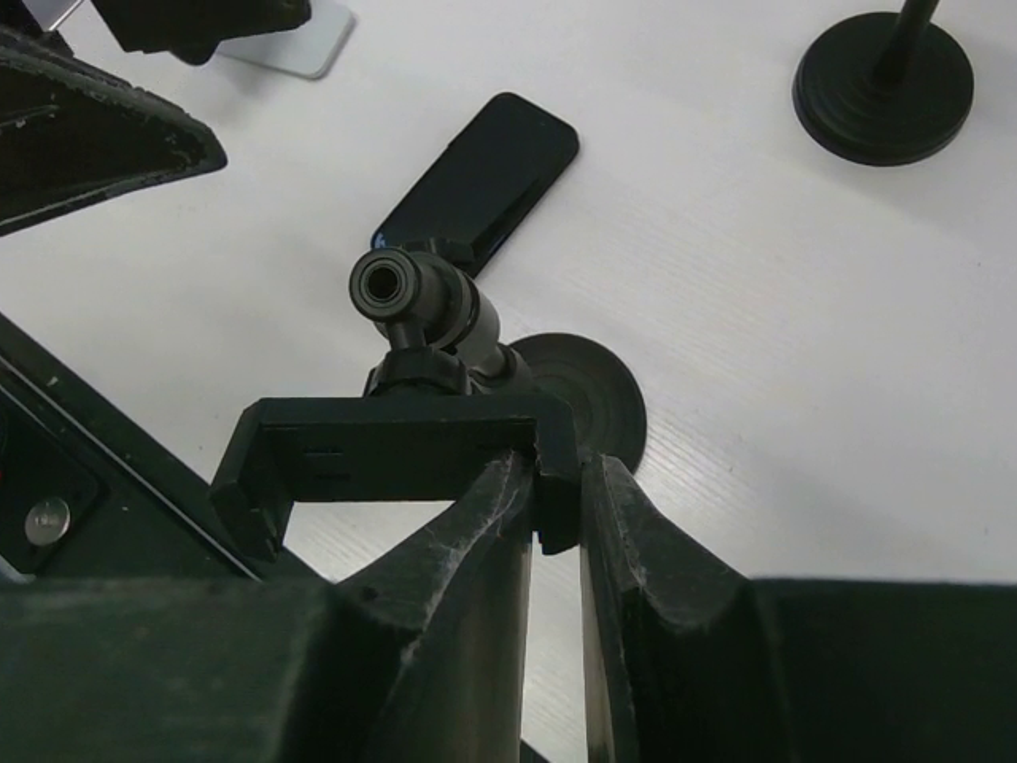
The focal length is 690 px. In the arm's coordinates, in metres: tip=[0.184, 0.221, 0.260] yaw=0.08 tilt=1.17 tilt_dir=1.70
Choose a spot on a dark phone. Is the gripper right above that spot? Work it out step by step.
Dark phone: pixel (501, 166)
Spot straight below the gripper: (556, 462)
Offset right in the image ≈ -0.074 m
Offset up in the image ≈ 0.244 m
Image right, in the arm's axes = (cos(yaw), sin(yaw)) = (cos(0.08), sin(0.08)) = (0.997, 0.080)
Image up, in the arm's axes = (-sin(yaw), cos(yaw)) = (-0.080, 0.997)
Move = offset right × image right + offset up × image up = -0.074 × (0.997, 0.080) + 0.244 × (-0.080, 0.997) = (-0.093, 0.237) m
Goal = tip + move = (0.184, 0.221) + (-0.093, 0.237) = (0.091, 0.458) m
Length of the move = √((-0.093)² + 0.237²) = 0.255 m
Lined up (within 0.02 m)? 0.255 ≥ 0.02, so no
